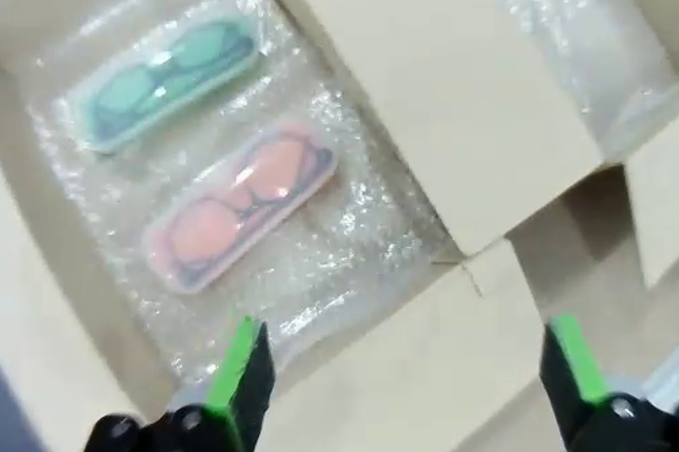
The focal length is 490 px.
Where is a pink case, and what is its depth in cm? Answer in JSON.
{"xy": [250, 189], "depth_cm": 37.8}
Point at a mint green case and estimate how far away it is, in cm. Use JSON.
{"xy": [127, 101], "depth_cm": 36.8}
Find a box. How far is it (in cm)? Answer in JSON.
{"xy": [458, 348], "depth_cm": 31.5}
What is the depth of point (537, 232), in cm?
42.1
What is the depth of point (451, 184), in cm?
31.7
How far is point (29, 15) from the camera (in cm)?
32.5
